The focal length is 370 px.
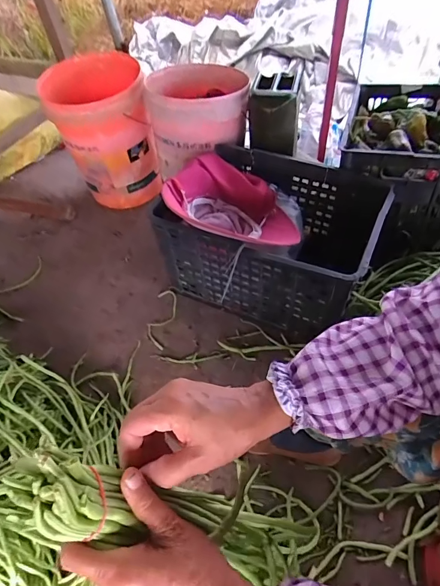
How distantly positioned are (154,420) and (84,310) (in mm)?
863

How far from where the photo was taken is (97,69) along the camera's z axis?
118.0 cm

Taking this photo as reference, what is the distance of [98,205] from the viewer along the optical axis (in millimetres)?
1346

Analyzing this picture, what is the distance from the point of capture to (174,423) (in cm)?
27.6

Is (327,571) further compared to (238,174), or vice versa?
(238,174)

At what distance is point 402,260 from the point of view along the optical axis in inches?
38.29

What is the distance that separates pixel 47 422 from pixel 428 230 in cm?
104.3

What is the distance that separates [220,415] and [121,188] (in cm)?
110.9

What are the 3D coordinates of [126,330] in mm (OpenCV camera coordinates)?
(-250, 103, 1006)

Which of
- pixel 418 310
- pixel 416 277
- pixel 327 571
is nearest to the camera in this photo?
pixel 418 310

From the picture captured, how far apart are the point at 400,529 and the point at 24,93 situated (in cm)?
161.1

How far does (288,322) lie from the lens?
2.983 ft

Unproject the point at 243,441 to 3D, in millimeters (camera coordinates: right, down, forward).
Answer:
(18, 117, 285)

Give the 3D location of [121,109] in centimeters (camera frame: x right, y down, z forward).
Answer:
(-26.3, -49.2, 105.1)

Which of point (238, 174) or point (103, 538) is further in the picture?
point (238, 174)

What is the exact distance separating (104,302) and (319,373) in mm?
885

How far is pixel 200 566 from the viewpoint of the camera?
24.3cm

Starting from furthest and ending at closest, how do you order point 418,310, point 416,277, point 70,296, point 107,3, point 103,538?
point 107,3, point 70,296, point 416,277, point 418,310, point 103,538

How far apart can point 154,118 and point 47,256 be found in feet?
1.778

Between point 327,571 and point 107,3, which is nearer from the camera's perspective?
point 327,571

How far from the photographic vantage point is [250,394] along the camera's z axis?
30.4cm

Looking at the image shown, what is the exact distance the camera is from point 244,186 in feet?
3.199

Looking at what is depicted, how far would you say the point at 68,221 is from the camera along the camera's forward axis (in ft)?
4.115
